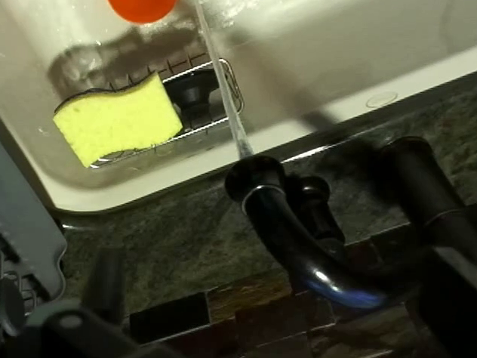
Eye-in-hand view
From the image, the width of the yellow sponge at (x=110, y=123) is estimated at 0.063 meters.
